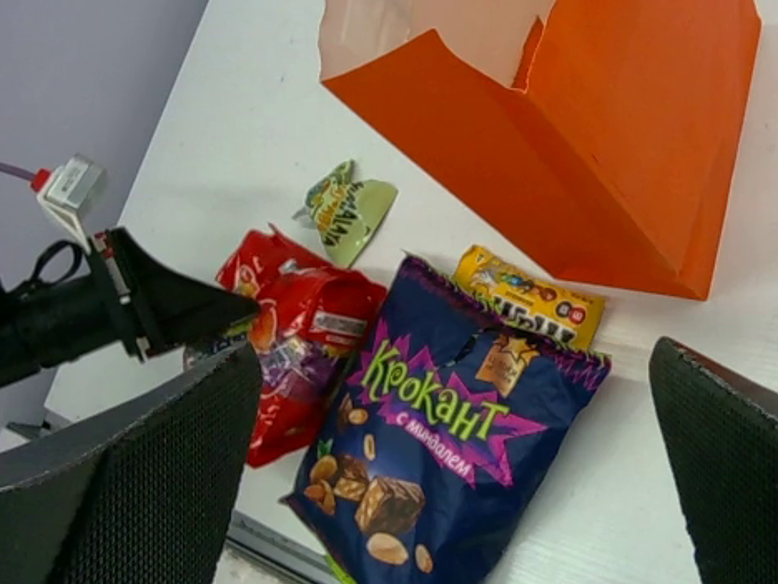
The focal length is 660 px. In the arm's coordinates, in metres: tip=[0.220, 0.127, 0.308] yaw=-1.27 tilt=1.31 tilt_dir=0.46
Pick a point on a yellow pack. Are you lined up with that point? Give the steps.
Yellow pack: pixel (551, 310)
Spot straight below the gripper: (718, 455)
Gap right in the picture ≈ -0.092 m
Gap up in the picture ≈ 0.099 m
Picture right, in the arm's axes = (cos(yaw), sin(yaw)) = (cos(-1.27), sin(-1.27)) = (0.296, -0.955)
Picture up, in the arm's axes = (-sin(yaw), cos(yaw)) = (0.955, 0.296)
Move = gap right * picture right + gap up * picture up = -0.092 * (0.296, -0.955) + 0.099 * (0.955, 0.296) = (0.067, 0.117) m
Goal = tip + move = (0.220, 0.127) + (0.067, 0.117) = (0.287, 0.244) m
Length of the move = sqrt(0.067^2 + 0.117^2) = 0.135 m
Lined up (within 0.02 m)? 0.135 >= 0.02, so no
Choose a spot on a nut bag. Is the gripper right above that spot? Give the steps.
Nut bag: pixel (454, 406)
Spot straight below the gripper: (718, 455)
Gap right in the picture ≈ -0.149 m
Gap up in the picture ≈ 0.034 m
Picture right, in the arm's axes = (cos(yaw), sin(yaw)) = (cos(-1.27), sin(-1.27)) = (0.296, -0.955)
Picture up, in the arm's axes = (-sin(yaw), cos(yaw)) = (0.955, 0.296)
Move = gap right * picture right + gap up * picture up = -0.149 * (0.296, -0.955) + 0.034 * (0.955, 0.296) = (-0.012, 0.152) m
Goal = tip + move = (0.220, 0.127) + (-0.012, 0.152) = (0.208, 0.279) m
Length of the move = sqrt((-0.012)^2 + 0.152^2) = 0.152 m
Lined up (within 0.02 m)? 0.152 >= 0.02, so no
